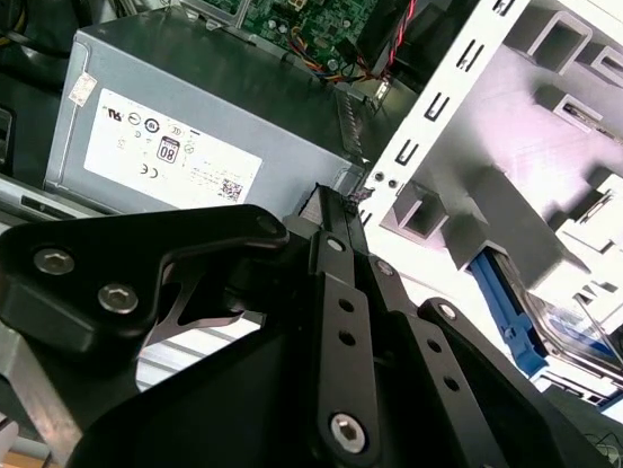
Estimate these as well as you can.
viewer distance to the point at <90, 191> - 218 millimetres
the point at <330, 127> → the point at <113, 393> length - 197 millimetres
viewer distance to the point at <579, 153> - 366 millimetres
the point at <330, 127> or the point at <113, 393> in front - the point at <113, 393>
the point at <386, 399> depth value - 84 millimetres
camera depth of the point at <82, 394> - 66 millimetres
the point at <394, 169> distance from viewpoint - 196 millimetres
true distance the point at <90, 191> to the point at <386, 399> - 191 millimetres
